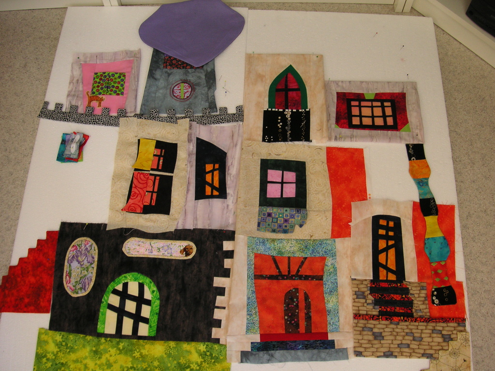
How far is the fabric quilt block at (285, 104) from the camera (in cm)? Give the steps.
Edges: (285, 54), (285, 142)
Physical span ~ 27.9 cm
Span in pixels = 142 - 54 = 88 px
Focal length ~ 530 px
Distance from the camera = focal length * physical span / span in pixels = 530 * 27.9 / 88 = 168.0 cm
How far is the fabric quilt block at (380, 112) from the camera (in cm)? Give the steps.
Edges: (326, 111), (420, 112)
Physical span ~ 27.3 cm
Span in pixels = sqrt((420 - 326)**2 + (112 - 111)**2) = 94 px
Distance from the camera = focal length * physical span / span in pixels = 530 * 27.3 / 94 = 153.9 cm
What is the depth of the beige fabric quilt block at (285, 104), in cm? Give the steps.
Edges: (285, 54), (285, 142)
Physical span ~ 27.9 cm
Span in pixels = 142 - 54 = 88 px
Distance from the camera = focal length * physical span / span in pixels = 530 * 27.9 / 88 = 168.0 cm
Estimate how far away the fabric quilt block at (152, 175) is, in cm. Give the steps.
Edges: (155, 121), (145, 231)
Physical span ~ 31.1 cm
Span in pixels = sqrt((155 - 145)**2 + (231 - 121)**2) = 110 px
Distance from the camera = focal length * physical span / span in pixels = 530 * 31.1 / 110 = 149.8 cm
